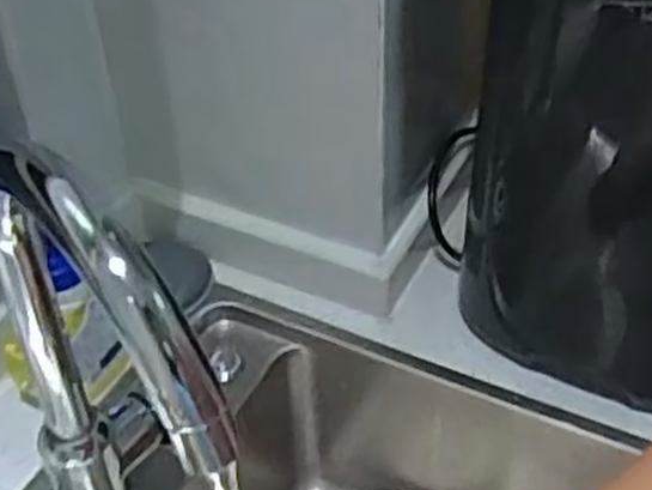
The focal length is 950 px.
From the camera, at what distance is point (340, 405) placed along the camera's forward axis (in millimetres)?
784

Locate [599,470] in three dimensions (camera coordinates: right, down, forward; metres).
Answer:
(0.198, 0.163, 0.671)

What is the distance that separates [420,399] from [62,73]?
1.174 feet

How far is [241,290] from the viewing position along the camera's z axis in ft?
2.58

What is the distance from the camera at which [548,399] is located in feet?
2.24

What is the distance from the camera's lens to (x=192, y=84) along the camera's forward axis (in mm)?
746

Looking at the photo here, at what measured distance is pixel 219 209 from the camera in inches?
30.50

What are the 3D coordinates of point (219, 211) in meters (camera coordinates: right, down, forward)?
(-0.080, -0.027, 0.776)

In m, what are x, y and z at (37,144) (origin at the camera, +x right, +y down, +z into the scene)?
(-0.206, -0.075, 0.745)

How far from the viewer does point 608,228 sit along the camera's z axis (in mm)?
792

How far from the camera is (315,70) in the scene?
2.374 ft

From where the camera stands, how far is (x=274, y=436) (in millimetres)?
865

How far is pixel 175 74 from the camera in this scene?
74.3 cm
